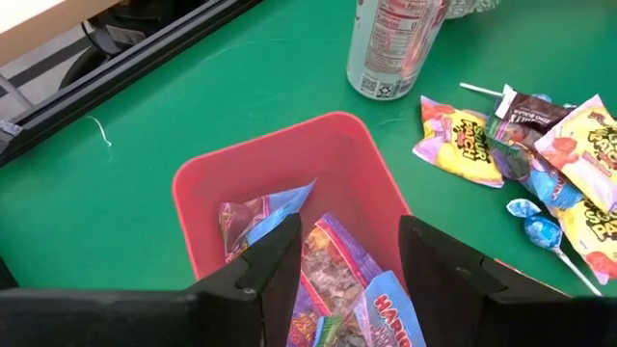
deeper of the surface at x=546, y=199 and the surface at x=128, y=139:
surface at x=128, y=139
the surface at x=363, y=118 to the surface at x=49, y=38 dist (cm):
33.4
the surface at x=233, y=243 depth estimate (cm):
21.7
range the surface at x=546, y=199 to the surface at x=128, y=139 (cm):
34.3
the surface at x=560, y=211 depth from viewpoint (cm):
23.7
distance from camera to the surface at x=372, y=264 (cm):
23.1
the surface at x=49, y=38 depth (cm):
32.0
